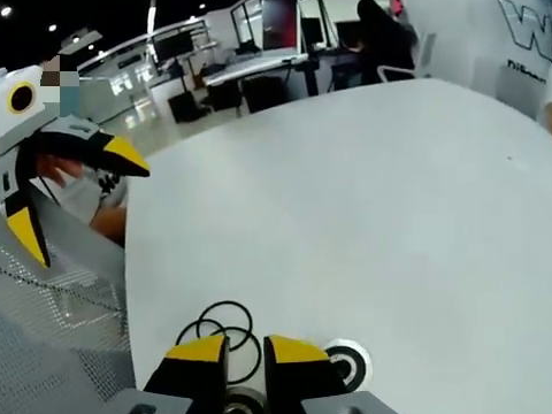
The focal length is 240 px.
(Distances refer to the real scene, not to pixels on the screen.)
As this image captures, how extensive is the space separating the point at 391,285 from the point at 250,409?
13.2 cm

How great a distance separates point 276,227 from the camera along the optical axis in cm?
23.6

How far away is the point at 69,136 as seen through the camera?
14.6cm

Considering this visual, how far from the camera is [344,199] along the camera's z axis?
0.25 meters

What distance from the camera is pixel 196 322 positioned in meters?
0.17

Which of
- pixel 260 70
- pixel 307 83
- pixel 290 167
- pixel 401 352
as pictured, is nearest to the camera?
pixel 401 352

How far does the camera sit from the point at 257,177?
312 mm

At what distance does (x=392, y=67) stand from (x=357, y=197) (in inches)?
64.04

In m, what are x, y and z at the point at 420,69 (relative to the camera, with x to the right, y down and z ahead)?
(1.061, -0.973, 1.313)

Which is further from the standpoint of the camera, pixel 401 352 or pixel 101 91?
pixel 101 91

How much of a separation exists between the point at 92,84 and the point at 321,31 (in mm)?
4543

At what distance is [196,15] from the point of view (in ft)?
12.51

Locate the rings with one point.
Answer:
[250,334]

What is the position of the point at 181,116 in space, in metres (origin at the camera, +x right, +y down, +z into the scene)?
(-1.357, -1.339, 3.198)

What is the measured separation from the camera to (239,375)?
13.1 cm

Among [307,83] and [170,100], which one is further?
[170,100]

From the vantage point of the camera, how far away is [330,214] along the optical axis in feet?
0.78

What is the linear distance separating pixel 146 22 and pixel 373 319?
5.56 m
